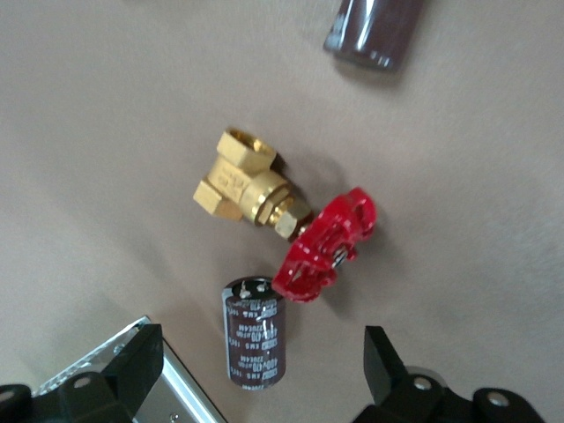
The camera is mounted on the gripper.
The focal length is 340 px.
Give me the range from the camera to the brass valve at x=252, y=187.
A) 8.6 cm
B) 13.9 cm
B
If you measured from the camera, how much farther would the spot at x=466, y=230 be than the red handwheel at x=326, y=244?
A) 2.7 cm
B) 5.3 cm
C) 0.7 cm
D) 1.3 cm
A
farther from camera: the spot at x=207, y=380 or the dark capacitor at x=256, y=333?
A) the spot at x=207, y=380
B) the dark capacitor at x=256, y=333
A
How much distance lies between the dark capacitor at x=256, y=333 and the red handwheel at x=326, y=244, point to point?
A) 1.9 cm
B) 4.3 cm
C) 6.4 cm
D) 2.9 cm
C
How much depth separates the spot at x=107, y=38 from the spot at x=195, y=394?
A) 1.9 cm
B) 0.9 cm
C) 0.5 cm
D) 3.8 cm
D
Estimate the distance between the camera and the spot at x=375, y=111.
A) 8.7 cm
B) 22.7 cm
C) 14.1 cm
C
